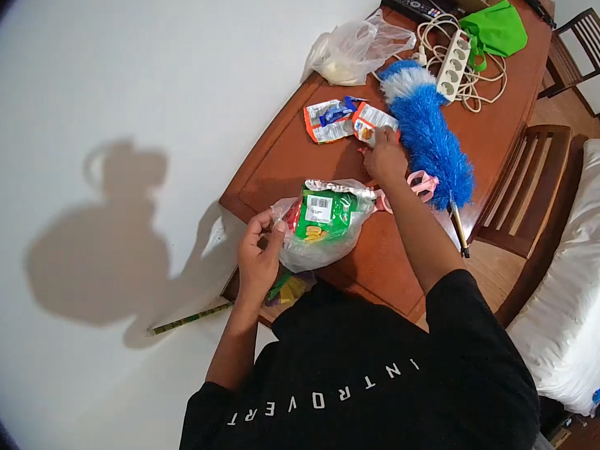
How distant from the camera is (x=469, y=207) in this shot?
538 millimetres

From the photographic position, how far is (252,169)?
0.592 metres

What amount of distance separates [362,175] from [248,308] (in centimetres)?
39.7

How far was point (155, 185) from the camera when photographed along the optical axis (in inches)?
14.27

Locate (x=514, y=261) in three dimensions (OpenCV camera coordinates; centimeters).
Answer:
(135.1, 24.6, 114.9)

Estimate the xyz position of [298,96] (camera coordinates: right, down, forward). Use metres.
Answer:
(-0.010, -0.322, 0.575)

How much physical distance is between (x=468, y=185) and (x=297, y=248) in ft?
1.403

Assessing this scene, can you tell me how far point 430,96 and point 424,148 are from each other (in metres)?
0.131

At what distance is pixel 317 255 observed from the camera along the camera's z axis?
0.435 metres

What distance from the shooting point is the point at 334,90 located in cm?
55.7

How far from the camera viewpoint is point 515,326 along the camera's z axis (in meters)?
0.980

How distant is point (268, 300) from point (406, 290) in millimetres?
916

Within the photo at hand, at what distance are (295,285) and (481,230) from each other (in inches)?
39.79

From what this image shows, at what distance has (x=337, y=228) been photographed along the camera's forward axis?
43.8 cm

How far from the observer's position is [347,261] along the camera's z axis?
588 millimetres

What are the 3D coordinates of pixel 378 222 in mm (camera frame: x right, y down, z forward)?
(186, -6, 574)

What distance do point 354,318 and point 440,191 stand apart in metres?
0.361

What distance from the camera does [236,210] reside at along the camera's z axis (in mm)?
599
